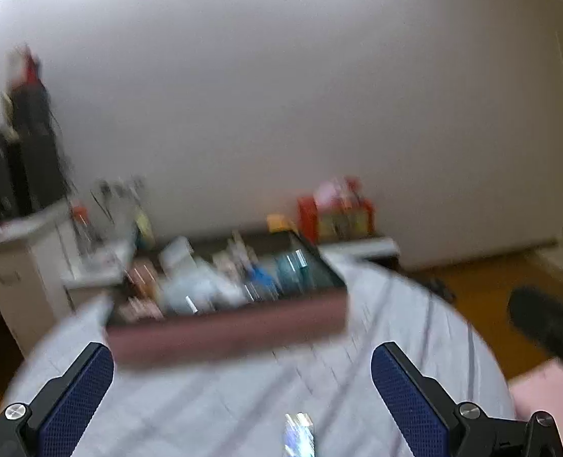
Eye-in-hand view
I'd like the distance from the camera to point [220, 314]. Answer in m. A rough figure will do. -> 0.31 m.
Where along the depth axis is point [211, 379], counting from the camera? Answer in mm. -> 276 mm.
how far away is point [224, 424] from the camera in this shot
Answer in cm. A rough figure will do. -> 22 cm.
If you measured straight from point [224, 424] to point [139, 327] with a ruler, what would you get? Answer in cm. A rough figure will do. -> 14 cm.
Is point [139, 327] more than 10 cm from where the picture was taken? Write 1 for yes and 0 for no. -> 1
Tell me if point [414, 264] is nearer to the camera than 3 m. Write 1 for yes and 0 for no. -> 1
